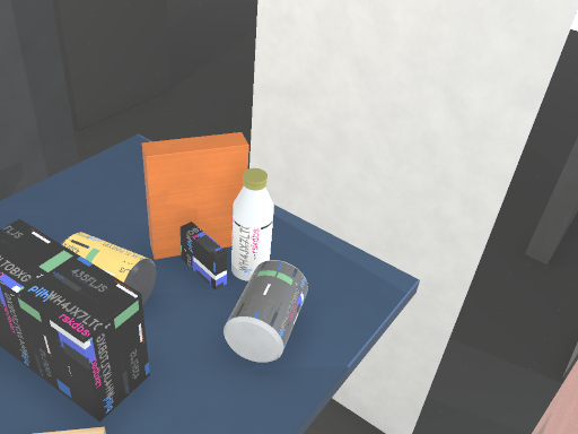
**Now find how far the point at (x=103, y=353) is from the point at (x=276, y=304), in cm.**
around 20.0cm

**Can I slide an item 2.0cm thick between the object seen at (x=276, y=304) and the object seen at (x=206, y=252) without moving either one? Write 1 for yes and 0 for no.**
1

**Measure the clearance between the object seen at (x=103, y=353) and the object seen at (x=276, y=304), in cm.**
around 9.0cm

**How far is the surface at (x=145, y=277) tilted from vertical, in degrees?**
around 0°

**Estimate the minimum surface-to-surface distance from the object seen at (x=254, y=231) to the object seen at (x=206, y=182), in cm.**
around 2.3cm

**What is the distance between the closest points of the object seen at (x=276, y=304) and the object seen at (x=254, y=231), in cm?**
around 2.3cm

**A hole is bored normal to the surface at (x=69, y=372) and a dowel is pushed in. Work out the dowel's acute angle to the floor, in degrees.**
around 0°

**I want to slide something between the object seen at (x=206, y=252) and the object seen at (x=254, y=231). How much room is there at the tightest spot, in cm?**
around 1.9cm

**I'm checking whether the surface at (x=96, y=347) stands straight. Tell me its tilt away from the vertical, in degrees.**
around 0°

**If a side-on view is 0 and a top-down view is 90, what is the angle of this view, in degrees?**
around 38°

